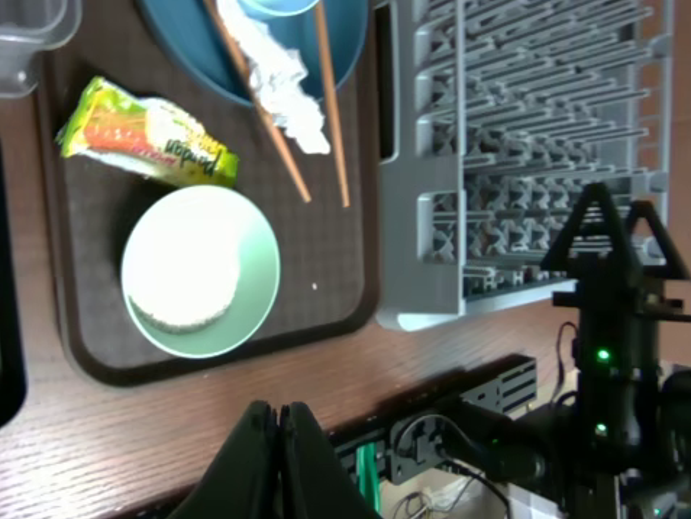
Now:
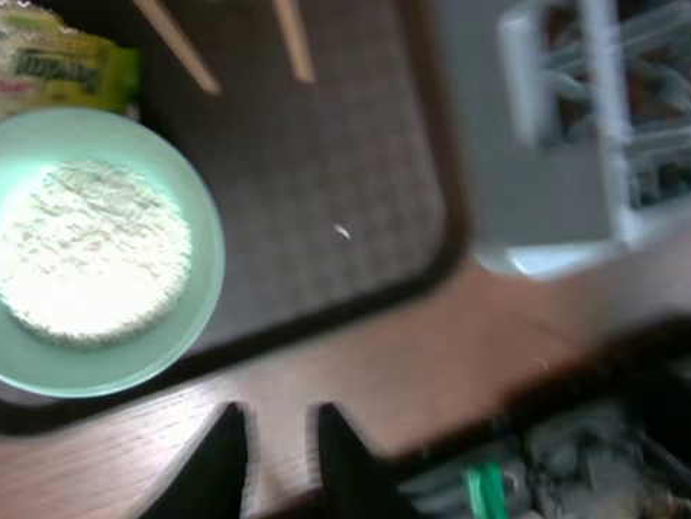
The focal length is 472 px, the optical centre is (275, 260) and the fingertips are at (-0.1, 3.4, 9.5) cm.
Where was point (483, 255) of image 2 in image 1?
[381, 315]
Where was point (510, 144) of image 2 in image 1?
[410, 256]
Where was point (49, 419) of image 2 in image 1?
[131, 379]
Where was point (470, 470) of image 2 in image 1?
[359, 446]
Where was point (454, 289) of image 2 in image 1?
[362, 334]
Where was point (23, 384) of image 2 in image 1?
[152, 346]
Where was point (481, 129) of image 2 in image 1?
[395, 245]
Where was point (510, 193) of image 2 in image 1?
[405, 282]
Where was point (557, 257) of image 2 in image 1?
[423, 320]
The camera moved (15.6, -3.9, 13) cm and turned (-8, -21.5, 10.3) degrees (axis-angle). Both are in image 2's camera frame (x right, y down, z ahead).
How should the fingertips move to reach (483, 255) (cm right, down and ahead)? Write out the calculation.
In image 1: (381, 315)
Lens distortion: small
With the camera's turn undone = (381, 315) rotated by (8, 21.5, -10.3) degrees = (597, 211)
Disparity in x = 597 - 483 = 114 px
Pixels from centre = 597 - 275 = 322 px
Depth = (focal length * move right - pixels from centre * move ahead) / disparity = (472 * 15.6 - 322 * 13) / 114 = (7363.2 - 4186) / 114 = 3177.2 / 114 = 27.9 cm
Right of the camera = (x - centre x) * depth / focal length = (483 - 275) * 27.9 / 472 = 12.3 cm
Down from the camera = (y - centre y) * depth / focal length = (255 - 260) * 27.9 / 472 = -0.3 cm
From the fingertips = (right, down, depth) - fingertips = (12.3, -0.3, 27.9) - (-0.1, 3.4, 9.5) = (12.4, -3.7, 18.4) cm
Between the fingers? no
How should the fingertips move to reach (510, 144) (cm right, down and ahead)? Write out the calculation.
In image 1: (410, 256)
Lens distortion: small
With the camera's turn undone = (410, 256) rotated by (8, 21.5, -10.3) degrees = (630, 133)
Disparity in x = 630 - 510 = 120 px
Pixels from centre = 630 - 275 = 355 px
Depth = (focal length * move right - pixels from centre * move ahead) / disparity = (472 * 15.6 - 355 * 13) / 120 = (7363.2 - 4615) / 120 = 2748.2 / 120 = 22.9 cm
Right of the camera = (x - centre x) * depth / focal length = (510 - 275) * 22.9 / 472 = 11.4 cm
Down from the camera = (y - centre y) * depth / focal length = (144 - 260) * 22.9 / 472 = -5.6 cm
From the fingertips = (right, down, depth) - fingertips = (11.4, -5.6, 22.9) - (-0.1, 3.4, 9.5) = (11.5, -9.0, 13.4) cm
Between the fingers? no
